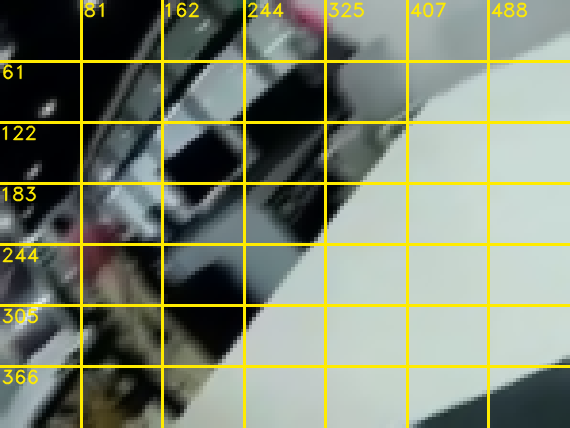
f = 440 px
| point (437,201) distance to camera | 1.5 feet |
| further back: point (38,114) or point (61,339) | point (38,114) |
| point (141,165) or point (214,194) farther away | point (141,165) |
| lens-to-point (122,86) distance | 14.1 feet |
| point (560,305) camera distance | 0.7 feet |
